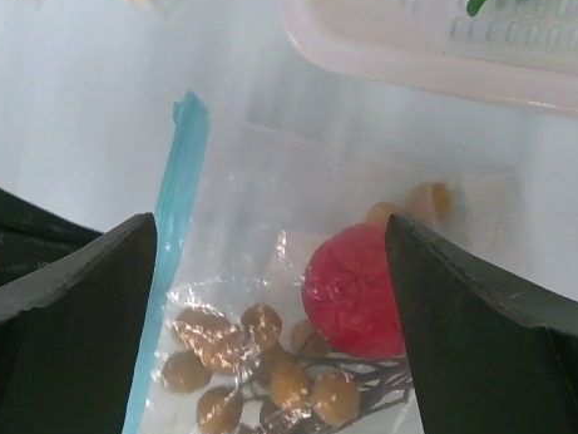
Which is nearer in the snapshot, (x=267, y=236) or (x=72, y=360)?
(x=72, y=360)

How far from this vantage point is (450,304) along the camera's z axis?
0.103 meters

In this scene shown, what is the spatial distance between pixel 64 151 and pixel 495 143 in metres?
0.343

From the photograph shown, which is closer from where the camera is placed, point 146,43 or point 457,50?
point 457,50

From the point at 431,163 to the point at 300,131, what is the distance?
0.085m

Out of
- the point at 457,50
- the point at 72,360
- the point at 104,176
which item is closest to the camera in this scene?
the point at 72,360

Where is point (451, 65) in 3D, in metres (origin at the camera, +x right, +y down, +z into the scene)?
(0.055, -0.051, 0.162)

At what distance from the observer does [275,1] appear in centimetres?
31.5

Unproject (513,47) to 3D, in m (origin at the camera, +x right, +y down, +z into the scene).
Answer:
(0.116, -0.087, 0.247)

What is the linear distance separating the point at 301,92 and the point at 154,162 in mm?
130

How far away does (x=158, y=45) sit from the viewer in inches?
14.23

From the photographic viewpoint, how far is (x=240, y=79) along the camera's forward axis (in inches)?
13.07

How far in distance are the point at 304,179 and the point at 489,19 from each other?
138 millimetres

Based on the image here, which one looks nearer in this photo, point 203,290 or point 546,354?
point 546,354

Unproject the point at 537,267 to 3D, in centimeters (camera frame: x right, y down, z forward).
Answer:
(12.7, 2.6, 25.7)

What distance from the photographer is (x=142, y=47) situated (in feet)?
1.211

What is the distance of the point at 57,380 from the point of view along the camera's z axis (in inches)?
3.54

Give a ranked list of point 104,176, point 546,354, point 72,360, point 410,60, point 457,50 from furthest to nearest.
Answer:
point 104,176 > point 457,50 > point 410,60 > point 72,360 > point 546,354

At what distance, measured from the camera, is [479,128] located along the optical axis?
0.867 feet

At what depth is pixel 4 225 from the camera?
16.1cm

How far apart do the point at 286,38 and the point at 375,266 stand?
0.171m

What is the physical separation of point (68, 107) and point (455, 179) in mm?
324

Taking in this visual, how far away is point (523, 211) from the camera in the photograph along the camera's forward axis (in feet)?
0.845
